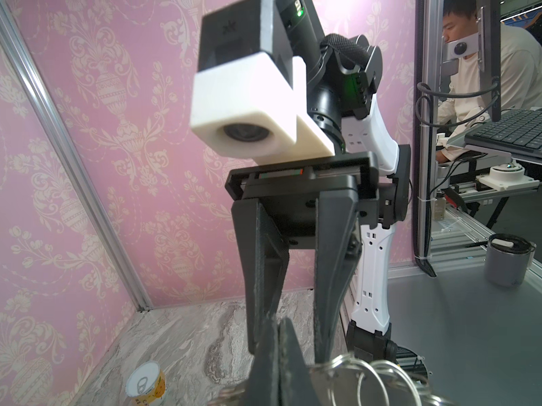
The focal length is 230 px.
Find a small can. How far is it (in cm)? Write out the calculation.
Position in the image: (145, 389)
Opposite edges: (126, 383), (165, 383)
Span in the image = 165 - 126 = 39 px
Real span ≈ 8.6 cm
Depth = focal length · real span / span in the image = 230 · 8.6 / 39 = 50.7 cm
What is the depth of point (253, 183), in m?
0.15
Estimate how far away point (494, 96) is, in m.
0.37
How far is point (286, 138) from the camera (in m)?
0.10
